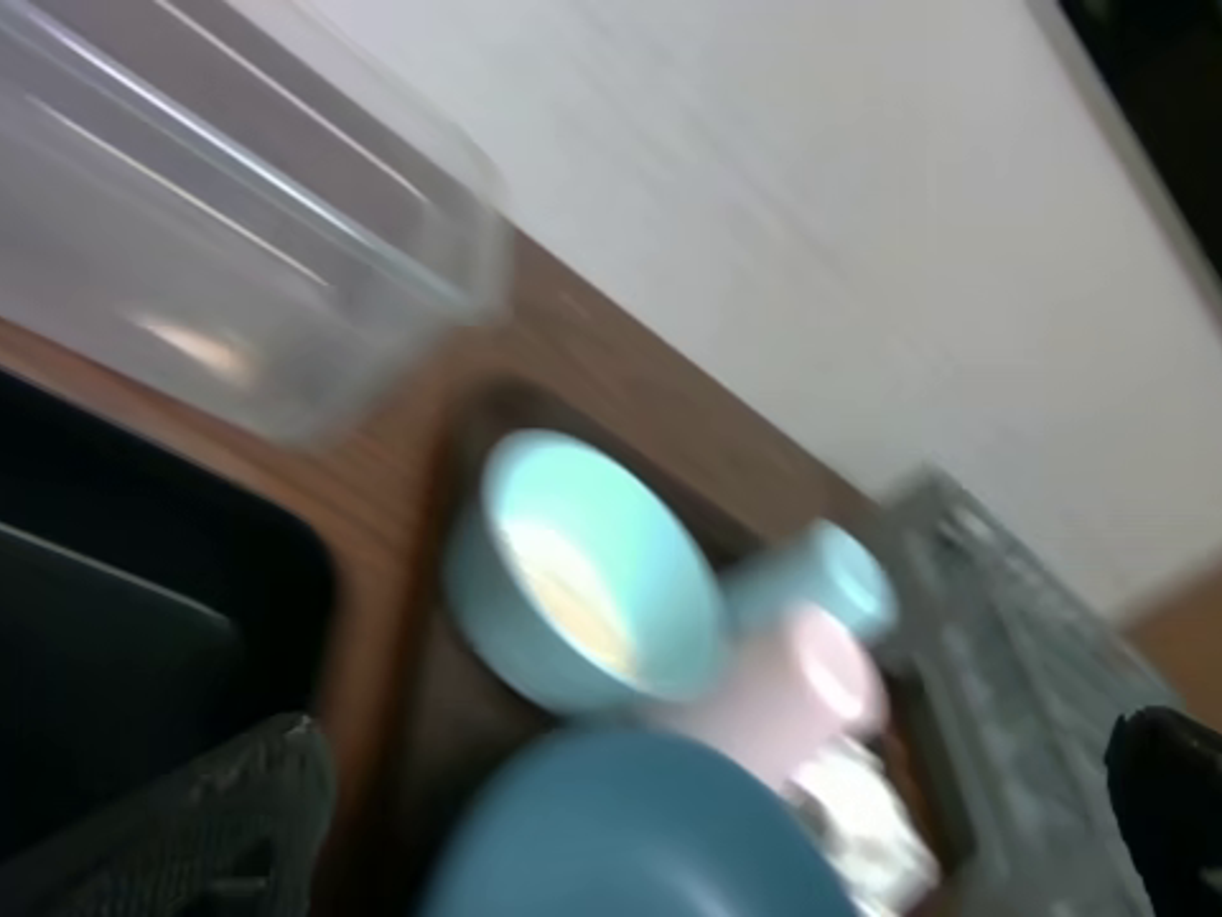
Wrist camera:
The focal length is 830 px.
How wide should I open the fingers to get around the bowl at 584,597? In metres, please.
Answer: 0.119 m
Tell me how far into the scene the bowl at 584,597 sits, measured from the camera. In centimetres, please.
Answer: 37.6 cm
